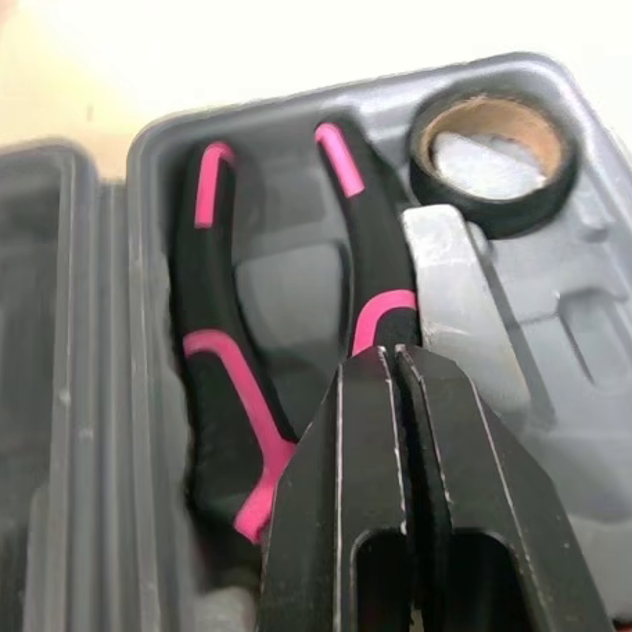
narrower than 9 centimeters, the tape roll @ column 494, row 154? Return JSON.
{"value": true}
Point to the pliers, then give the depth in centimetres. Return JSON.
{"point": [219, 401], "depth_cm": 10.6}
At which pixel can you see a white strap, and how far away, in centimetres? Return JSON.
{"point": null, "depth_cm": null}
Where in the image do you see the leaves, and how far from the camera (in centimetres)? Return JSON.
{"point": null, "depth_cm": null}
